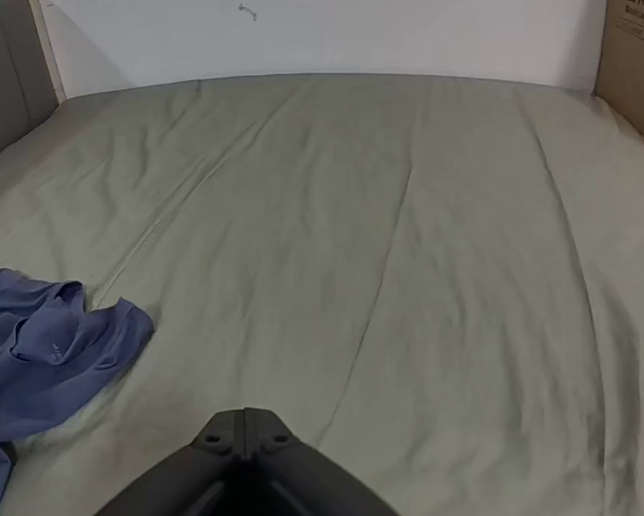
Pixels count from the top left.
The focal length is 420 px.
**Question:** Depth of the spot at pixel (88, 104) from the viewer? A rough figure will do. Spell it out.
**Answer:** ninety-two centimetres

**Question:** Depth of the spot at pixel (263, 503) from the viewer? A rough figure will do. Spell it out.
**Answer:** eight centimetres

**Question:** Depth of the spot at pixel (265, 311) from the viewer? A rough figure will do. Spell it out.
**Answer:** thirty-eight centimetres

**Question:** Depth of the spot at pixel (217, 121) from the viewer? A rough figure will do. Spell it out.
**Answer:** seventy-four centimetres

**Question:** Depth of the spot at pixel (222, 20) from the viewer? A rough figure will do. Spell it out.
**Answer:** ninety centimetres

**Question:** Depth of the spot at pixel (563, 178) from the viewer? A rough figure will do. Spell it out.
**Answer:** fifty-seven centimetres

